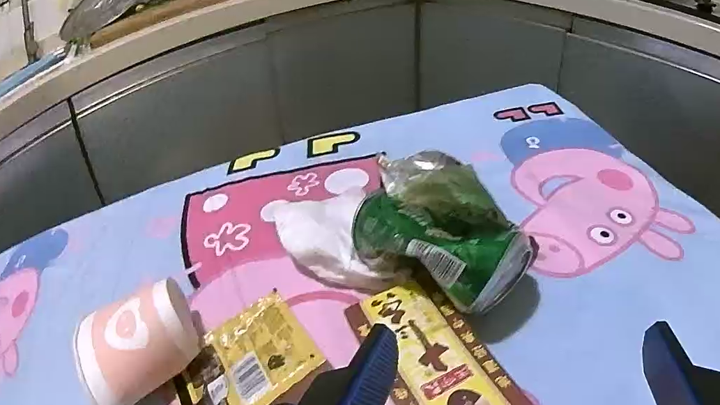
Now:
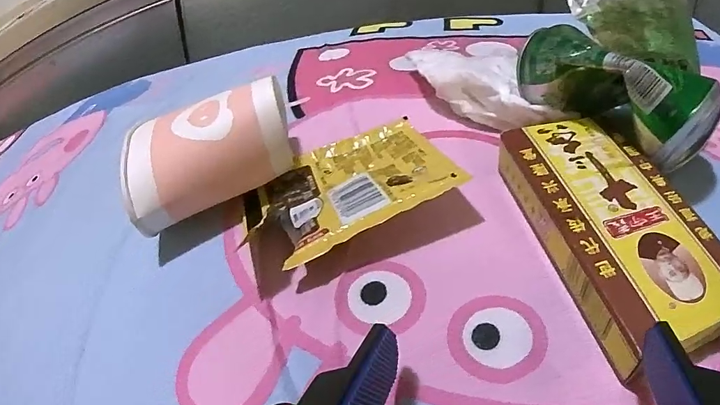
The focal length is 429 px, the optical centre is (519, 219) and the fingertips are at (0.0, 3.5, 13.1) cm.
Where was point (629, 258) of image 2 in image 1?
out of view
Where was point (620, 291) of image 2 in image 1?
out of view
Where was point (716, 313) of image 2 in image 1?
out of view
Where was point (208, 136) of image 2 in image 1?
[134, 346]
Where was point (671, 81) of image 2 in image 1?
[465, 259]
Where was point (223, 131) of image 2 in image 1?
[143, 341]
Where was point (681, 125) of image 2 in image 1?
[486, 281]
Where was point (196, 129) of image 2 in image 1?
[124, 340]
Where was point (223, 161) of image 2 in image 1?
[150, 363]
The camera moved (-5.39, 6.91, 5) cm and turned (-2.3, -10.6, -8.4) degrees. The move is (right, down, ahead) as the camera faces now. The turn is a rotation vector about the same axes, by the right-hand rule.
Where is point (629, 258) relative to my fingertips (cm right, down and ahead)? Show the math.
Match in image 1: out of view, so can't triangulate
Depth by eye ≈ 14.7 cm
Right of the camera = (x - centre x) * depth / focal length = (629 - 519) * 14.7 / 429 = 3.8 cm
Down from the camera = (y - centre y) * depth / focal length = (258 - 219) * 14.7 / 429 = 1.3 cm
Offset = (right, down, depth) - fingertips = (3.8, 1.3, 14.7) - (0.0, 3.5, 13.1) = (3.8, -2.2, 1.6) cm
Between the fingers? no
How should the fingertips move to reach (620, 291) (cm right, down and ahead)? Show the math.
Match in image 1: out of view, so can't triangulate
Depth by eye ≈ 13.6 cm
Right of the camera = (x - centre x) * depth / focal length = (620 - 519) * 13.6 / 429 = 3.2 cm
Down from the camera = (y - centre y) * depth / focal length = (291 - 219) * 13.6 / 429 = 2.3 cm
Offset = (right, down, depth) - fingertips = (3.2, 2.3, 13.6) - (0.0, 3.5, 13.1) = (3.2, -1.2, 0.5) cm
Between the fingers? maybe
